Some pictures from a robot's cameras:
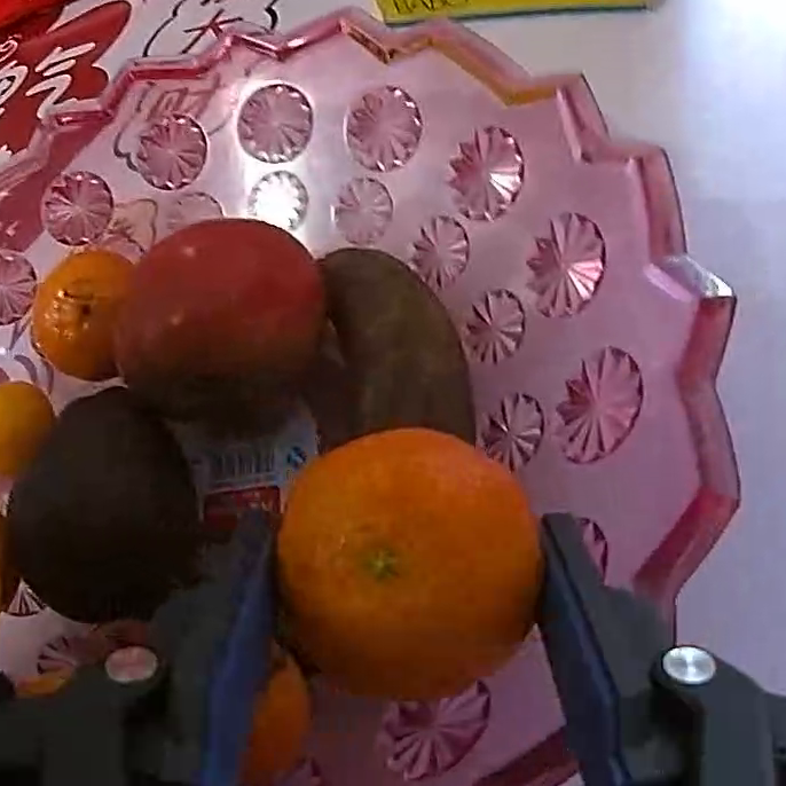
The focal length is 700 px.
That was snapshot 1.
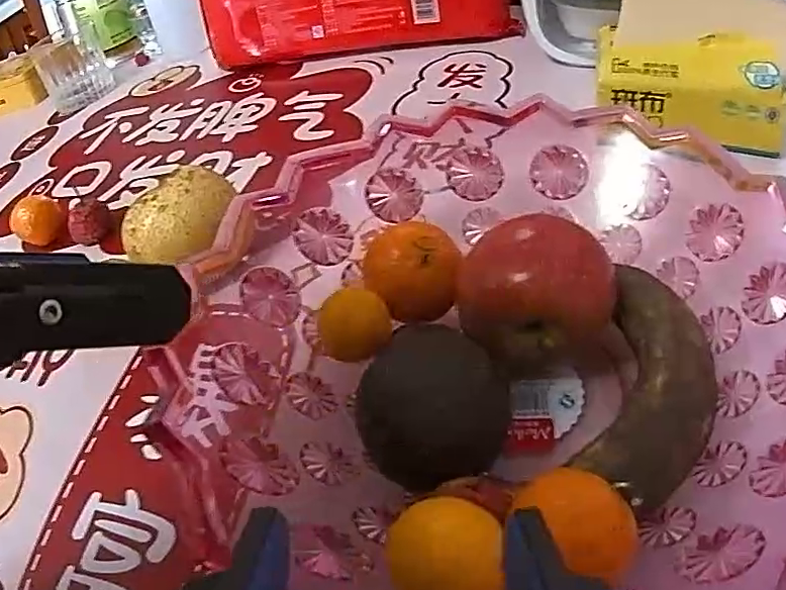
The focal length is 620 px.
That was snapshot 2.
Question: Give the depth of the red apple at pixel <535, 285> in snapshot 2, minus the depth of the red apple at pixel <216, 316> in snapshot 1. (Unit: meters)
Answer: 0.044 meters

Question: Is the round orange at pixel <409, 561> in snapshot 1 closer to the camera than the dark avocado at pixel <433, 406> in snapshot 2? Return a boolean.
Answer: True

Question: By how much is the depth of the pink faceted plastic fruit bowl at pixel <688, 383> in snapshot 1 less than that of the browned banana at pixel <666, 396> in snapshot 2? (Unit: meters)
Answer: 0.060 meters

